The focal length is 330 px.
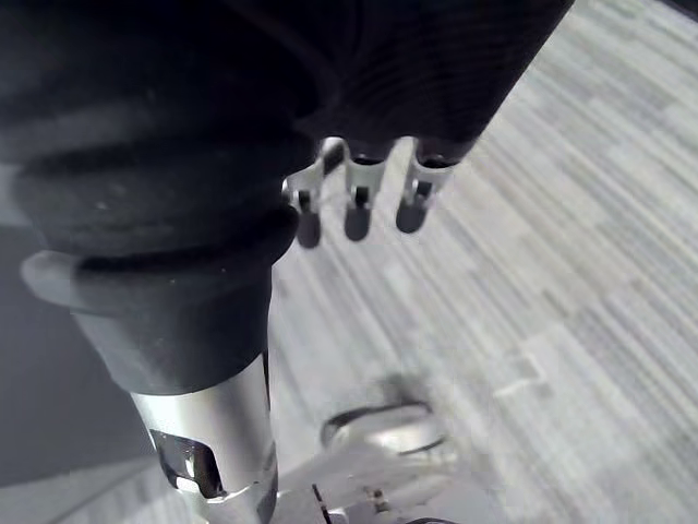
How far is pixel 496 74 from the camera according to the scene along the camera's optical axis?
0.064 meters

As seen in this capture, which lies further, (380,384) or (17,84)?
(380,384)

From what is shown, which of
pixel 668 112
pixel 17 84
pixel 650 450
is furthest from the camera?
pixel 668 112

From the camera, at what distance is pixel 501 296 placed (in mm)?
566

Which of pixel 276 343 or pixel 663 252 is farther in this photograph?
pixel 276 343

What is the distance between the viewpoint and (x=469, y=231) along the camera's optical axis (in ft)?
2.015

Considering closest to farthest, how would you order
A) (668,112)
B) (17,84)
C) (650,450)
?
1. (17,84)
2. (650,450)
3. (668,112)

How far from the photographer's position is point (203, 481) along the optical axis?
3.13 inches

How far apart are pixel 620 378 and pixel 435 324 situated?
0.891ft

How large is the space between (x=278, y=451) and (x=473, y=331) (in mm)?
440

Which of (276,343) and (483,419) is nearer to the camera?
(483,419)

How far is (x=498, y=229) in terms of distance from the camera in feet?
1.955

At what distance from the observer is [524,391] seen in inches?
20.47

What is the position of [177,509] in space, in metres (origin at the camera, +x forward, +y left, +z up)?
(0.701, 0.346, -0.501)

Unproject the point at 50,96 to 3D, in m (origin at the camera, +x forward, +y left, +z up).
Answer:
(0.036, 0.032, 0.020)

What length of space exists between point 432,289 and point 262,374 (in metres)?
0.570

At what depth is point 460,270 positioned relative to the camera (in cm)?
60.2

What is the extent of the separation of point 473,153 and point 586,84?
0.750ft

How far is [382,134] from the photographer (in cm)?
7.9

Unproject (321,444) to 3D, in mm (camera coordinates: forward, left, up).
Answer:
(622, 33, -320)

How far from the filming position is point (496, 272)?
0.579 meters

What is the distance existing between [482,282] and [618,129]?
35.4 cm

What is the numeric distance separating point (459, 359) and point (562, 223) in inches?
11.48
